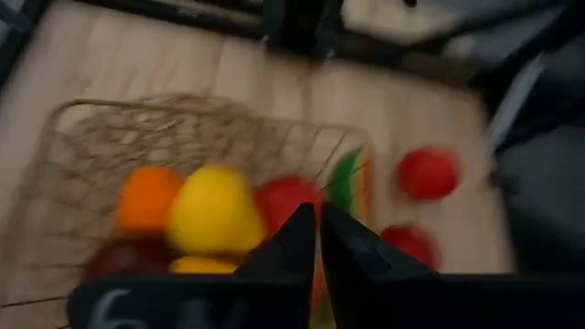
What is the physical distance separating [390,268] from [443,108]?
54.0 centimetres

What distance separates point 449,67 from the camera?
1.780 feet

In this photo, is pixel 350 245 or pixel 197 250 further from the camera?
pixel 197 250

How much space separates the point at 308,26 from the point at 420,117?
9.44 inches

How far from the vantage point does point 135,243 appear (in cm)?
27.3

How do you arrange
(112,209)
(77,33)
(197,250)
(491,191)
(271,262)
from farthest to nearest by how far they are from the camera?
(491,191)
(77,33)
(112,209)
(197,250)
(271,262)

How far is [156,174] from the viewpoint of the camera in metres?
0.294

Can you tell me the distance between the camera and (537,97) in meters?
0.572

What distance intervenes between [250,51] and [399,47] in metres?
0.241

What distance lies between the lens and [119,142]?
0.368m

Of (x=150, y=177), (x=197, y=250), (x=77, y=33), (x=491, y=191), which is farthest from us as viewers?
(x=491, y=191)

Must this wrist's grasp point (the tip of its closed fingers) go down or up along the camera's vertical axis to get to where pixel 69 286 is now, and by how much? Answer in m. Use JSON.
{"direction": "down", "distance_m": 0.105}

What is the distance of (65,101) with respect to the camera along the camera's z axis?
37.5cm

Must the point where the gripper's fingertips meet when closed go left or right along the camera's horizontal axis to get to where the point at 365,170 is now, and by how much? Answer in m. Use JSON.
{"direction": "right", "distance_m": 0.084}

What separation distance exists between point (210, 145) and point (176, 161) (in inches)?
1.85

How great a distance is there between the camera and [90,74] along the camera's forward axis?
0.395 metres

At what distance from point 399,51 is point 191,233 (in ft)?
1.401

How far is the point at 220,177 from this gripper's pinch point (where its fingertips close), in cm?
15.9

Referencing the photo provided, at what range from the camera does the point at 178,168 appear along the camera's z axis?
1.225ft

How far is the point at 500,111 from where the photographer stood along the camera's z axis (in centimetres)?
51.0

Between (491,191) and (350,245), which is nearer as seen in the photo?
(350,245)

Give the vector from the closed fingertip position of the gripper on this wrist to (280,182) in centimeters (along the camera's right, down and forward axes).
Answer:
(-2.5, -0.3, 20.8)

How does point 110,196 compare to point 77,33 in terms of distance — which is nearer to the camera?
point 110,196

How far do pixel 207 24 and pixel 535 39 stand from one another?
50.6 cm

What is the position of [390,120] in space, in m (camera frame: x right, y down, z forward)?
(0.159, -0.078, 0.488)

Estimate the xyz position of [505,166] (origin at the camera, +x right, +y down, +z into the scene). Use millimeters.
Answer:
(370, -1, 513)

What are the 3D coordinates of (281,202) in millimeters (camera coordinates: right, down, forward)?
(-14, 36, 306)
